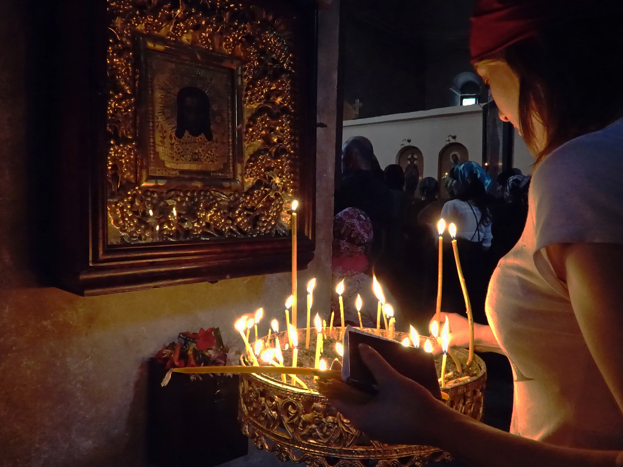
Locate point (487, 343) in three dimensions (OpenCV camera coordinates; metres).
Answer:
(0.47, 0.30, 1.34)

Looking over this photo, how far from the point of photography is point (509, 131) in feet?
34.6

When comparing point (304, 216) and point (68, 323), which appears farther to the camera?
point (304, 216)

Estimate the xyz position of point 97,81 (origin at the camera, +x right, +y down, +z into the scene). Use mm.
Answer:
(-568, -405, 1316)

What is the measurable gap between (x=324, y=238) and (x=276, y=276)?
1.03 ft

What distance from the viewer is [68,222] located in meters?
1.35

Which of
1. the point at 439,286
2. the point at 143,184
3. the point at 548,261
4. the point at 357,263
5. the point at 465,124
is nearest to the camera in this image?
the point at 548,261

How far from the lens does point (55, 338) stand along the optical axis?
1.46m

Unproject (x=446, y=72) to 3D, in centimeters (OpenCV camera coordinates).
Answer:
(480, -572, 1759)

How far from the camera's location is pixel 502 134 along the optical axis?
10718mm

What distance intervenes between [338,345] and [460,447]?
1.55 feet

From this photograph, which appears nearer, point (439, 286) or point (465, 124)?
point (439, 286)

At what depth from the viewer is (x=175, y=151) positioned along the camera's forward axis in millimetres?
1532

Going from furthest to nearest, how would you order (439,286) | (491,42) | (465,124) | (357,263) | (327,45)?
(465,124) > (357,263) > (327,45) > (439,286) > (491,42)

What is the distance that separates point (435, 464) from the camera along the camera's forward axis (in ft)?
9.32

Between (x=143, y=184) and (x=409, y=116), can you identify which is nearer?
(x=143, y=184)

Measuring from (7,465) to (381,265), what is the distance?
11.2 ft

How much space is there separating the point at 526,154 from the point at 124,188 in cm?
1032

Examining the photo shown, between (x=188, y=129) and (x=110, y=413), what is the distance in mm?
953

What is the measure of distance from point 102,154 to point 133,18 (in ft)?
1.32

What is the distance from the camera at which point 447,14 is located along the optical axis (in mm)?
17008

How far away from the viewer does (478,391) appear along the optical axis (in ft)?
3.35

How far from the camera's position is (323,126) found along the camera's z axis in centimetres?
199
